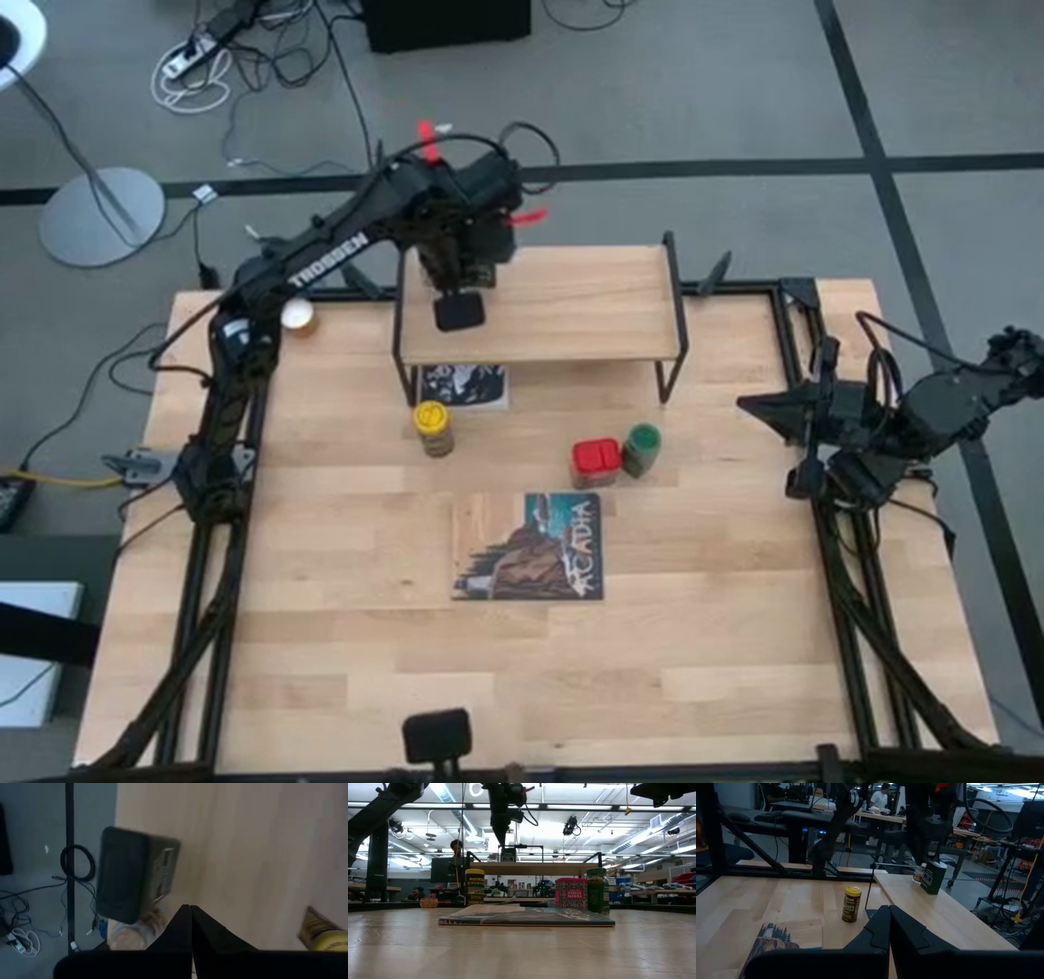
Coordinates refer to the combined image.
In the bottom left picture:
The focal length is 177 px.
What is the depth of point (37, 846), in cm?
138.5
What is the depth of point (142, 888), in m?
0.100
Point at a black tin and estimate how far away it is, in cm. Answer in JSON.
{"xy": [136, 872], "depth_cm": 9.8}
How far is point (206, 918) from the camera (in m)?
0.085
